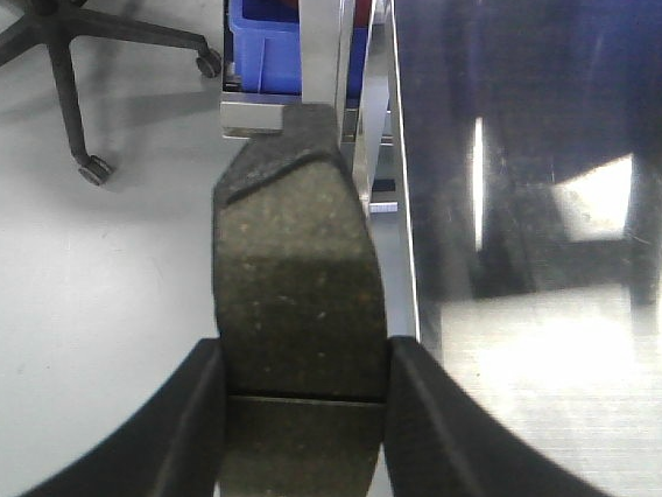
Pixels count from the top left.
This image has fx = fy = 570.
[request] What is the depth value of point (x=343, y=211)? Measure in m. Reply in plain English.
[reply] Point (x=343, y=211) lies at roughly 0.108 m from the camera.
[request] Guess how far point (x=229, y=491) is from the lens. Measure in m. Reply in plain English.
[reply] In this image, the depth of point (x=229, y=491) is roughly 0.126 m.
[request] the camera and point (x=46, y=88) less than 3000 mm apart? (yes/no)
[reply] Yes.
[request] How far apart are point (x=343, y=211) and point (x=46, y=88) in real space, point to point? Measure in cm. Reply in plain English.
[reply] distance from point (x=343, y=211) to point (x=46, y=88) is roughly 145.4 cm
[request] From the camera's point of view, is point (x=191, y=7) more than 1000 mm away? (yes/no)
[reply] Yes.
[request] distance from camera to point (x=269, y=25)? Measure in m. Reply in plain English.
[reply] The camera is separated from point (x=269, y=25) by 0.768 m.
